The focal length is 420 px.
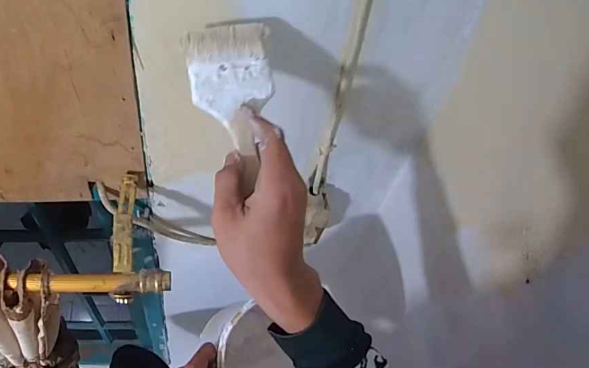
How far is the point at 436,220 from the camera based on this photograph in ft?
2.041

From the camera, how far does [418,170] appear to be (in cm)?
65.8

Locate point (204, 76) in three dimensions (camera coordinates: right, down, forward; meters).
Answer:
(-0.077, -0.094, 0.354)

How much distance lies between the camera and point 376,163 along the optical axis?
2.179 ft

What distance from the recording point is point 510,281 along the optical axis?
0.467 meters

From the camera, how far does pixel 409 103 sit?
1.867ft

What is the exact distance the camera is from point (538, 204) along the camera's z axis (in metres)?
0.427

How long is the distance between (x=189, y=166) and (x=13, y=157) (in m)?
0.242

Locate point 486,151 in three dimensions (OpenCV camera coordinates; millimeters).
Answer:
(257, -35, 510)

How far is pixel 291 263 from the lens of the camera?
1.084ft

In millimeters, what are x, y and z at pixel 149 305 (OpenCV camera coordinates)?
(-341, 309, 969)

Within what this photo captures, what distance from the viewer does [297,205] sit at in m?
0.334

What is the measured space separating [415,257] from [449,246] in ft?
0.313

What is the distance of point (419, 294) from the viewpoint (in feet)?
2.175
